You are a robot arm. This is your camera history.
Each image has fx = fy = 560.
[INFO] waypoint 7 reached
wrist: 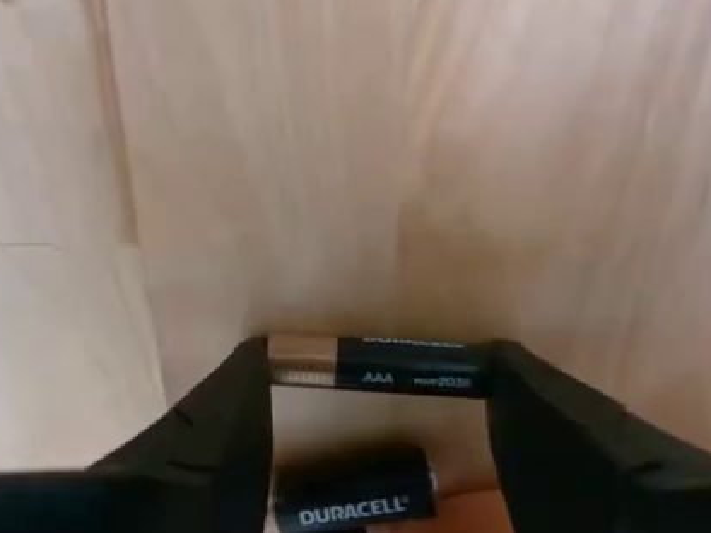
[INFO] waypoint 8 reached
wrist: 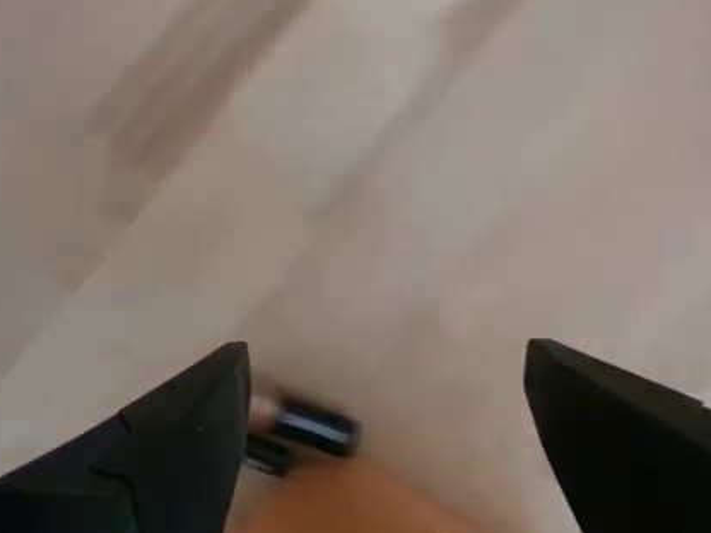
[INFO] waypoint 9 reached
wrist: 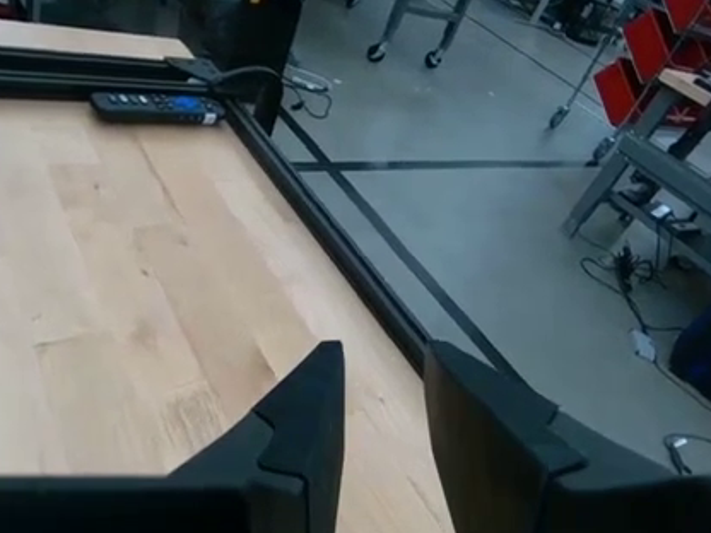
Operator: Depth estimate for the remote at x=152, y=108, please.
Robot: 56.2 centimetres.
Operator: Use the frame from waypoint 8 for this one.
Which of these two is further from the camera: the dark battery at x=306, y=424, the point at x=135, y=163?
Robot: The dark battery at x=306, y=424.
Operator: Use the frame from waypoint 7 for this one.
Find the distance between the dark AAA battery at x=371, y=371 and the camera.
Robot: 9.4 centimetres.
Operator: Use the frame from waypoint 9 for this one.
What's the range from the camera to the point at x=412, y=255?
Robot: 213.0 centimetres.
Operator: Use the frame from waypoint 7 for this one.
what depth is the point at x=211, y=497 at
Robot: 5.7 centimetres.
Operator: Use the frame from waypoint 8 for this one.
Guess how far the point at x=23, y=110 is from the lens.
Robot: 14.5 centimetres.
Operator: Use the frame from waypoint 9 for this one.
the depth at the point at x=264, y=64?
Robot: 251.4 centimetres.
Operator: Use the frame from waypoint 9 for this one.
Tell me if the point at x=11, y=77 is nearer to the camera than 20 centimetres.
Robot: No.
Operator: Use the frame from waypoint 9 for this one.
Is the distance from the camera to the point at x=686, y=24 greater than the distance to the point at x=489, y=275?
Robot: Yes.
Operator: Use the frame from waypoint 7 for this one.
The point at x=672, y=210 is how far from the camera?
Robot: 8.8 centimetres.
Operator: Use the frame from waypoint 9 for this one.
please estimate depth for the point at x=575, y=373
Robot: 194.9 centimetres.
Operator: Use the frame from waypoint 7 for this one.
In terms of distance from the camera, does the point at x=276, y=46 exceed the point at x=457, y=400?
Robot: No.
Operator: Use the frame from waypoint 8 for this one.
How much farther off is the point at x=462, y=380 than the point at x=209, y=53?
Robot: 5.1 centimetres.
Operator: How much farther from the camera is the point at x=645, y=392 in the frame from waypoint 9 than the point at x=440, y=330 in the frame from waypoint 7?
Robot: 191.4 centimetres.
